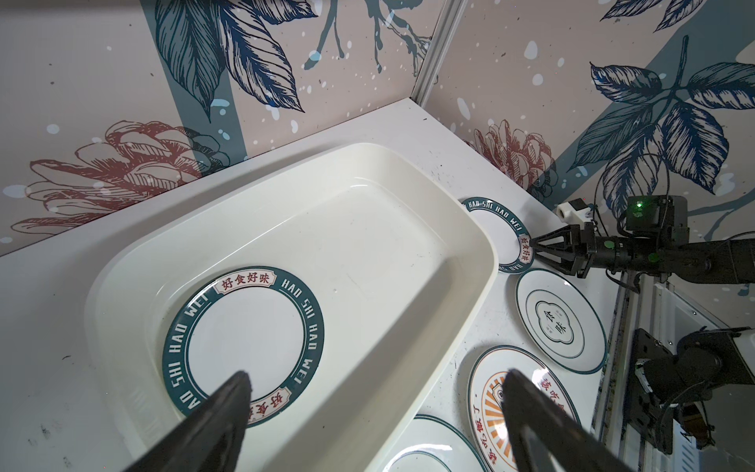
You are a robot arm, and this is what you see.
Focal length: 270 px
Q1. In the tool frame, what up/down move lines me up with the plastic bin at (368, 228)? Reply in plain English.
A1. Shift 5.1 inches down.

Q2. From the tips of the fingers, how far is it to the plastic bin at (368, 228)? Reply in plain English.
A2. Distance from the fingertips to the plastic bin at (368, 228): 15.7 inches.

